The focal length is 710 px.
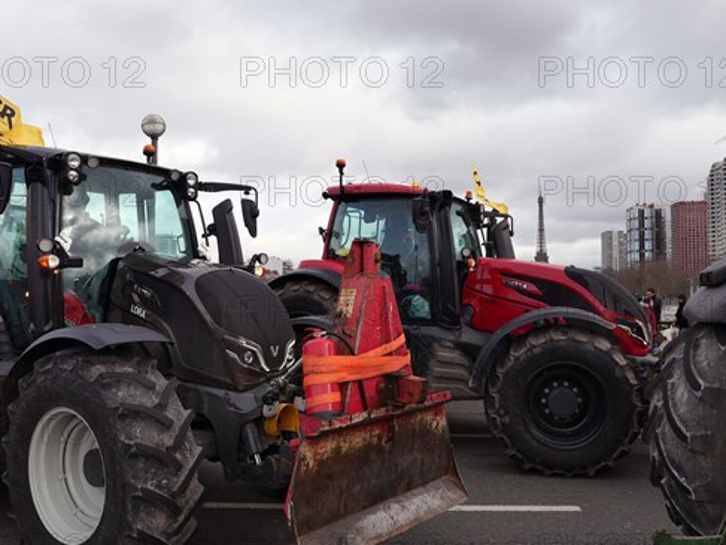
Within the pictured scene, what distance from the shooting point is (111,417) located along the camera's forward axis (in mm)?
3522

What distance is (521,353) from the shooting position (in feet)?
19.4

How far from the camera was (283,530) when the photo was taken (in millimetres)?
4597

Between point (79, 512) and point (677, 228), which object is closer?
point (79, 512)

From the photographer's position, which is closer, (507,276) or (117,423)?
(117,423)

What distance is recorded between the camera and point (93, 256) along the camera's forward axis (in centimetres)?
455

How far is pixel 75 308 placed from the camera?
4465mm

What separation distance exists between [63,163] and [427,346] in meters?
3.64

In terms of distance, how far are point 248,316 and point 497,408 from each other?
101 inches

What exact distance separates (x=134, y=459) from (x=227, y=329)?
0.95m

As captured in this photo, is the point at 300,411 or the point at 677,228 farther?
the point at 677,228

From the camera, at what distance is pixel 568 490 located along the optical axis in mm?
5450

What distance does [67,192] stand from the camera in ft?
14.8

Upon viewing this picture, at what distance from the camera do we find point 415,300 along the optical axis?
6.90 meters

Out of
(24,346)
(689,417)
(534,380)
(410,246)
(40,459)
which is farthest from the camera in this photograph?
(410,246)

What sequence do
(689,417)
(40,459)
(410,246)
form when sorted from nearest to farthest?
(689,417), (40,459), (410,246)

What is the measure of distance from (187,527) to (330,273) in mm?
4181

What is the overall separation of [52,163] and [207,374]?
1679 millimetres

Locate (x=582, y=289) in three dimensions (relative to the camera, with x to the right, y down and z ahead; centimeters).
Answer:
(207, 16, 662)

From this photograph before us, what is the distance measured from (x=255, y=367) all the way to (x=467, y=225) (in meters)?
3.84

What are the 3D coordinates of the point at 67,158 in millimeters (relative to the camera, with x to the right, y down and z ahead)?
(-1791, -692, 4355)

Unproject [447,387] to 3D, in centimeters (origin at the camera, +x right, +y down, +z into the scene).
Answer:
(80, 108, 661)

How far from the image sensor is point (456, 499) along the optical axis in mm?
4220
